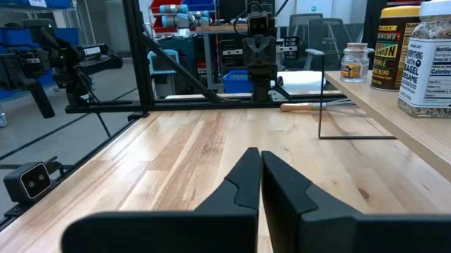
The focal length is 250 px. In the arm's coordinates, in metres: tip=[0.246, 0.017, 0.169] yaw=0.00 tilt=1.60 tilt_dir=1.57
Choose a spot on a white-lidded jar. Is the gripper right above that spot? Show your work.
White-lidded jar: at (443, 48)
Where the gripper would land: below the picture
Gap right in the picture ~ 0.176 m
Gap up in the picture ~ 0.130 m
Picture right, in the arm's axes = (cos(yaw), sin(yaw)) = (cos(0.00), sin(0.00)) = (1.000, 0.000)
Picture up, in the arm's axes = (-sin(yaw), cos(yaw)) = (0.000, 1.000)
Move = gap right * picture right + gap up * picture up = 0.176 * (1.000, 0.000) + 0.130 * (0.000, 1.000) = (0.176, 0.130) m
New position = tip + move = (0.246, 0.017) + (0.176, 0.130) = (0.422, 0.147) m
Distance to move = sqrt(0.176**2 + 0.130**2) = 0.219 m
Lined up (within 0.02 m)? 0.219 >= 0.02, so no
